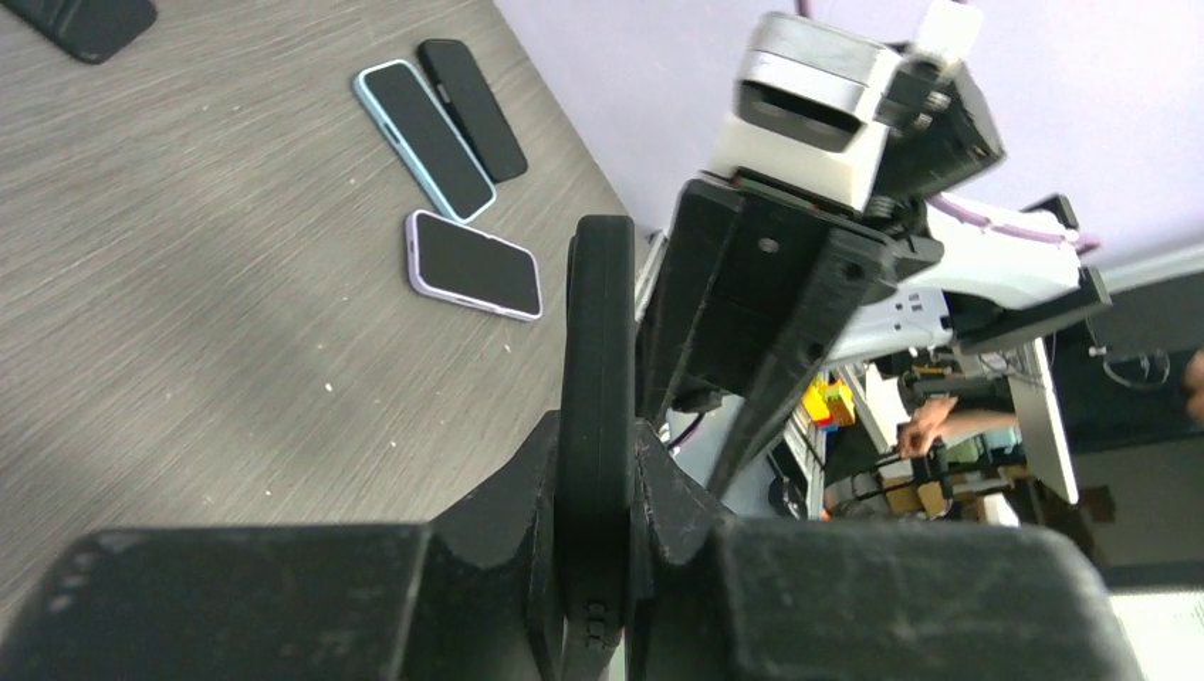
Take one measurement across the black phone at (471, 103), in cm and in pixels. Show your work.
Real size ≈ 15.1 cm
Endpoints: (435, 40), (513, 177)
Size in pixels = sqrt((513 - 435)^2 + (177 - 40)^2) = 158 px
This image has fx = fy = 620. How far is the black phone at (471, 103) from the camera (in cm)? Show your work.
Distance = focal length * real size / size in pixels = 620 * 15.1 / 158 = 59.3 cm
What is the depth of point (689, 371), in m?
0.274
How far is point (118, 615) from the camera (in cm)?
3.1
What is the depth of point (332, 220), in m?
0.463
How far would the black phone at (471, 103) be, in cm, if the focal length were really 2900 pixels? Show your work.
Distance = focal length * real size / size in pixels = 2900 * 15.1 / 158 = 277.2 cm
